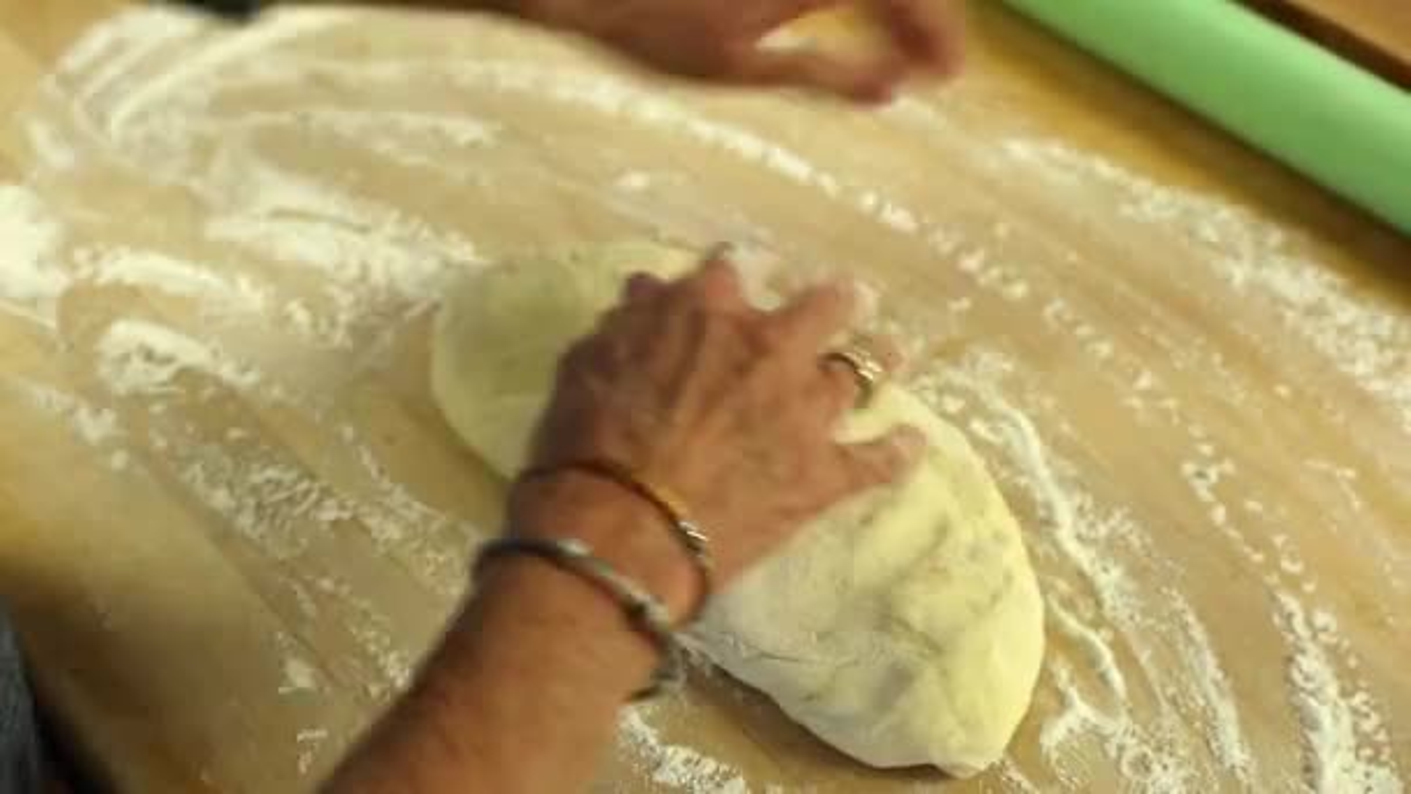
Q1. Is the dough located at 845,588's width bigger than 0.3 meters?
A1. No

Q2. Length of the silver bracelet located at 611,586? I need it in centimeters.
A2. 6.5

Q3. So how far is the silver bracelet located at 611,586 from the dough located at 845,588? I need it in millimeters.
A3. 208

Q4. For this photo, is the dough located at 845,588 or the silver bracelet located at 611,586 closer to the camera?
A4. silver bracelet

